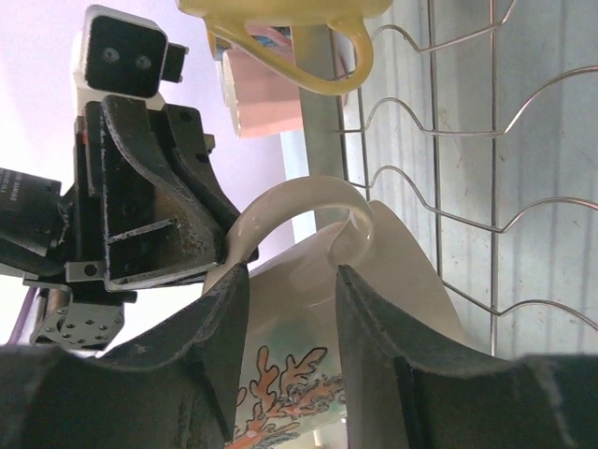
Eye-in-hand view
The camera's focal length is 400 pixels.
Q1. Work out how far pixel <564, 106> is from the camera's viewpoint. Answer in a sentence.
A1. The distance from the camera to pixel <564, 106> is 0.18 meters.

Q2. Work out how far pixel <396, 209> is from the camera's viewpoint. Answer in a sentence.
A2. The distance from the camera to pixel <396, 209> is 0.35 meters.

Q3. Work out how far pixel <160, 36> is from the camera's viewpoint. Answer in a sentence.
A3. The distance from the camera to pixel <160, 36> is 0.23 meters.

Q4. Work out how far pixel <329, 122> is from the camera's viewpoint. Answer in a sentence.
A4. The distance from the camera to pixel <329, 122> is 0.30 meters.

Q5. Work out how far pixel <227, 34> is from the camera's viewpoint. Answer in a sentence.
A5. The distance from the camera to pixel <227, 34> is 0.20 meters.

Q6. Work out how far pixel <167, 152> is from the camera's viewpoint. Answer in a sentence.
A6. The distance from the camera to pixel <167, 152> is 0.21 meters.

